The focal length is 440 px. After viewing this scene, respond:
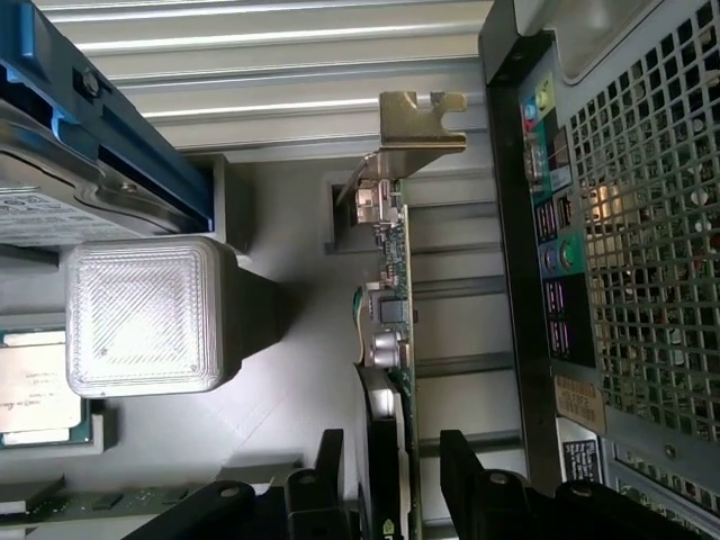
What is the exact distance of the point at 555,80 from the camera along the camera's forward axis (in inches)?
7.13

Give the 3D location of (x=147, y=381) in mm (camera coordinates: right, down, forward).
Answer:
(-38, 19, 78)

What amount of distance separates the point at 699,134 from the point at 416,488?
0.415 ft

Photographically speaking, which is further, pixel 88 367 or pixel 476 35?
pixel 476 35

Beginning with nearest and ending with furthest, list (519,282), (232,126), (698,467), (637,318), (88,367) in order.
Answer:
1. (88,367)
2. (698,467)
3. (637,318)
4. (519,282)
5. (232,126)

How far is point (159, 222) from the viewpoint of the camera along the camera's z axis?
0.544ft

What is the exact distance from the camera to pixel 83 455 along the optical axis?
0.20 meters

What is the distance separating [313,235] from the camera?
222 millimetres

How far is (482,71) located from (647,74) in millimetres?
107

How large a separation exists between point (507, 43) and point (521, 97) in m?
0.03

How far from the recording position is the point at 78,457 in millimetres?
208

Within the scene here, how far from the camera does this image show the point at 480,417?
0.730ft

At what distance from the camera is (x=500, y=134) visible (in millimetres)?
215

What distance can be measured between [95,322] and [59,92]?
47 millimetres

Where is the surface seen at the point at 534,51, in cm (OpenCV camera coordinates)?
(7.5, -9.5, 18.6)

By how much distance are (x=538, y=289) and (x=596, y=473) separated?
88 millimetres

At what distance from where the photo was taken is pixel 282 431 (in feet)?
0.70

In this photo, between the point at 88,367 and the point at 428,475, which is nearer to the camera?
the point at 88,367

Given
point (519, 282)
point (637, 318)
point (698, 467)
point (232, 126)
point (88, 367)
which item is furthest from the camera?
point (232, 126)

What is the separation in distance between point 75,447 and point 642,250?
0.24 m

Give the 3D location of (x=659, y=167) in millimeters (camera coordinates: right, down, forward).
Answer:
(87, -31, 127)

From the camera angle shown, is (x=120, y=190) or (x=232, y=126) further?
(x=232, y=126)

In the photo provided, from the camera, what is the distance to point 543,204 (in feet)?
0.65
